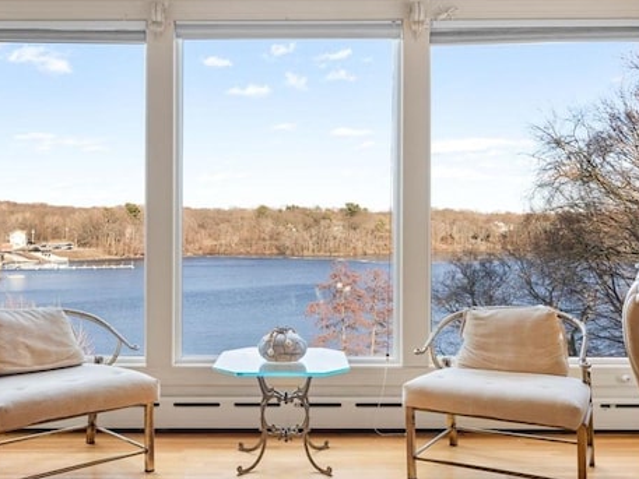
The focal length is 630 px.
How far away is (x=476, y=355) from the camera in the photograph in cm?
328

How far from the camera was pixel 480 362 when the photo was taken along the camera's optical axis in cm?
326

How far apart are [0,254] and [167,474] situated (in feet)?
5.69

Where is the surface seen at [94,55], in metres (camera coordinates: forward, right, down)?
(3.76, -1.37, -1.12)

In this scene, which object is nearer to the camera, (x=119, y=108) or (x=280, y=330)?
(x=280, y=330)

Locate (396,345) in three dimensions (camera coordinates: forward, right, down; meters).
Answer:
(3.76, 0.45, 0.63)

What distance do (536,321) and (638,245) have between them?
1.05m

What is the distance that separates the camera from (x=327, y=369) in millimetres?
2931

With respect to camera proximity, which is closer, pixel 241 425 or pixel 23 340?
pixel 23 340

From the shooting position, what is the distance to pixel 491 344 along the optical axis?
129 inches

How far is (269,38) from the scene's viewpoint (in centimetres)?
370

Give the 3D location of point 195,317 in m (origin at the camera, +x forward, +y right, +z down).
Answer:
(3.78, -0.75, 0.47)

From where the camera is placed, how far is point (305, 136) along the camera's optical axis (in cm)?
383

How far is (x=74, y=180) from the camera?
3.77 metres

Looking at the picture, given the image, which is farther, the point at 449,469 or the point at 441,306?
the point at 441,306

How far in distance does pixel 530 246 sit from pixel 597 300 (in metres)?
0.51

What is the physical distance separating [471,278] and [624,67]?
5.12 feet

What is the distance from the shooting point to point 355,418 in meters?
3.68

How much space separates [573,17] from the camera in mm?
3692

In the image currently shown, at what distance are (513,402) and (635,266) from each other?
161cm

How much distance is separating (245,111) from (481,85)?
4.73ft
